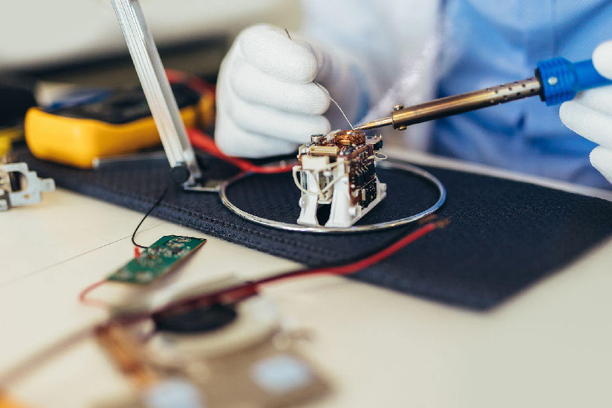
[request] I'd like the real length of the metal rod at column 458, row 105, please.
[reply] 8.7 centimetres
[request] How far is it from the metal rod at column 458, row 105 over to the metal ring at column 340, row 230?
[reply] 7.8 centimetres
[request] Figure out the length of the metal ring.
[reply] 10.5 centimetres
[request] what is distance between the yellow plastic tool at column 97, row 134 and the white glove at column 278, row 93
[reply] 13.2 centimetres
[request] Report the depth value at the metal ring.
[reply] 31.0 centimetres
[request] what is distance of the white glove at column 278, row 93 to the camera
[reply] 36.6 centimetres
